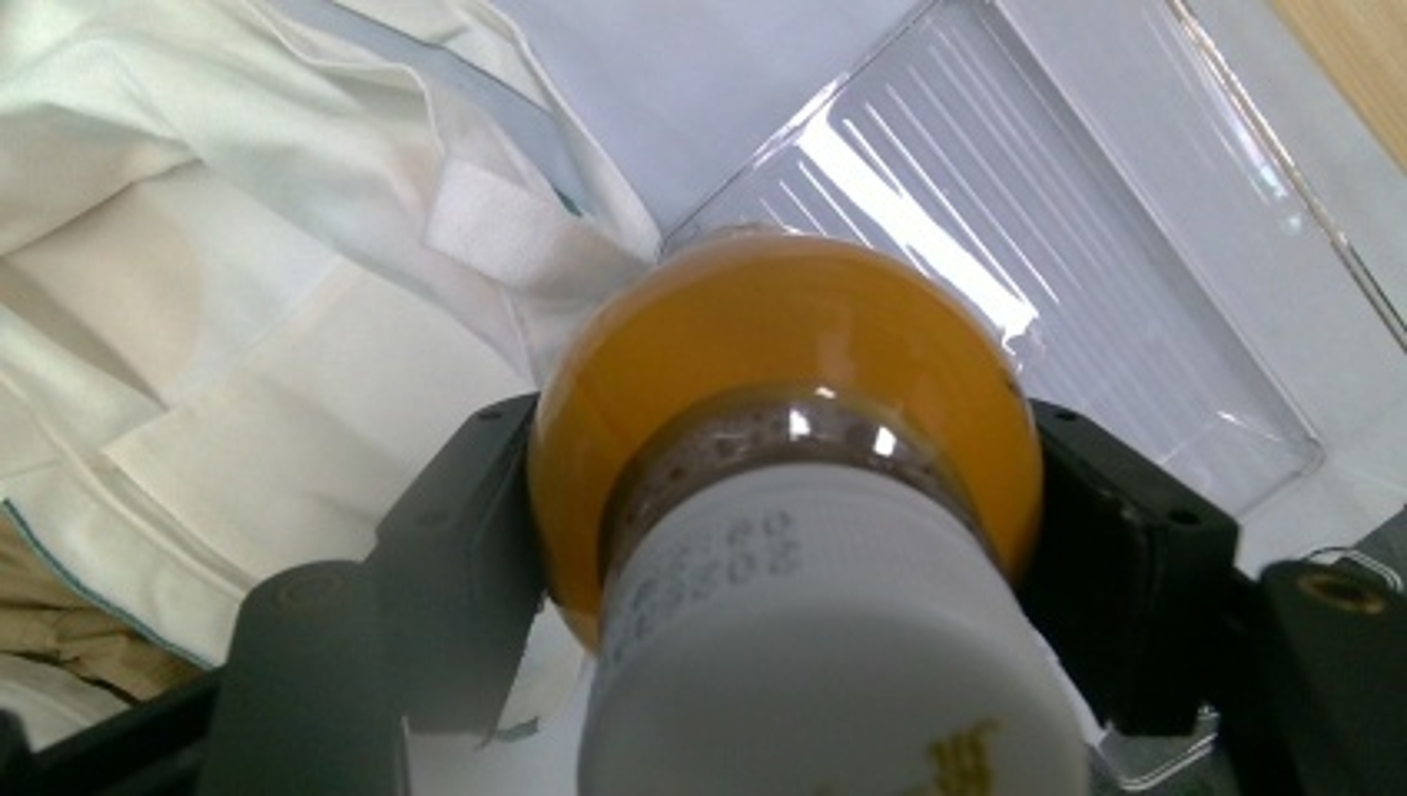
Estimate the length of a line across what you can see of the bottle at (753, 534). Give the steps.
True size ~ 5.7 cm
Edge pixels: (549, 565), (1038, 493)
Apparent size = sqrt((1038 - 549)**2 + (565 - 493)**2) = 494 px
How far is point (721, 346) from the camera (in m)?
0.07
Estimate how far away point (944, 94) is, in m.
0.28
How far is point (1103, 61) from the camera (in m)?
0.27
